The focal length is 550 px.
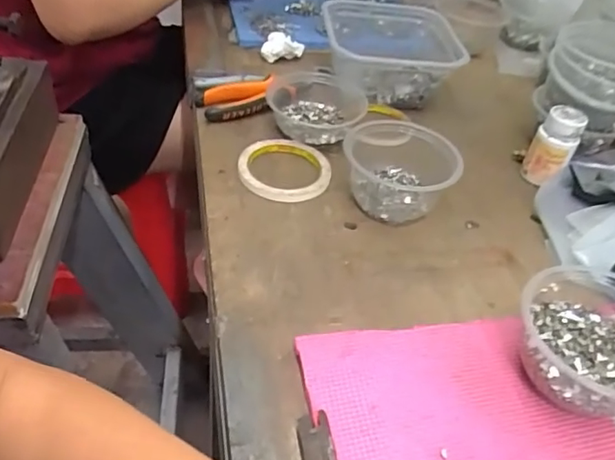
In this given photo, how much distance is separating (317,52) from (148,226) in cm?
66.7

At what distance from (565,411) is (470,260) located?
16.4cm

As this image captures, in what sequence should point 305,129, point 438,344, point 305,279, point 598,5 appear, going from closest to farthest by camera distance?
point 438,344 → point 305,279 → point 305,129 → point 598,5

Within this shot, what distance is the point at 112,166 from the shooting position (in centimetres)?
114.5

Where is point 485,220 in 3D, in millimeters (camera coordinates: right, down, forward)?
(186, -10, 577)

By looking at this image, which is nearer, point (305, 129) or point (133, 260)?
point (305, 129)

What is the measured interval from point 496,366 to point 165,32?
0.936 m

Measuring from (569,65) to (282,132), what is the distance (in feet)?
1.098

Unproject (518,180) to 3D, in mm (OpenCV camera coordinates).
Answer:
(240, -56, 628)

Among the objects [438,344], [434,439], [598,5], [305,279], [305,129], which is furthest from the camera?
[598,5]

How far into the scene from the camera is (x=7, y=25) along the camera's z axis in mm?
463

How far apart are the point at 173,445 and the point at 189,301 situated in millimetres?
1119

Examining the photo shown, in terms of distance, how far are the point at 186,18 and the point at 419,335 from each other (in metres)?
0.640

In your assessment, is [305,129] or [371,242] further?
[305,129]

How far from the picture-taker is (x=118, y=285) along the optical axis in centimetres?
87.2

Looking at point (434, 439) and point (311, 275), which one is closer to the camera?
point (434, 439)

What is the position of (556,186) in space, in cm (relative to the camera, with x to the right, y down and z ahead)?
(27.8, -4.8, 61.7)

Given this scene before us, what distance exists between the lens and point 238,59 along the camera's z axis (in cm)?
76.2

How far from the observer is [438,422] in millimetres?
390

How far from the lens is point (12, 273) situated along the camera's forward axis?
49.5 cm

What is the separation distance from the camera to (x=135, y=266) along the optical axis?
0.854 m

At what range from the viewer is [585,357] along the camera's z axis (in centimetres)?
40.6

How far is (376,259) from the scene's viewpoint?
51.2 centimetres
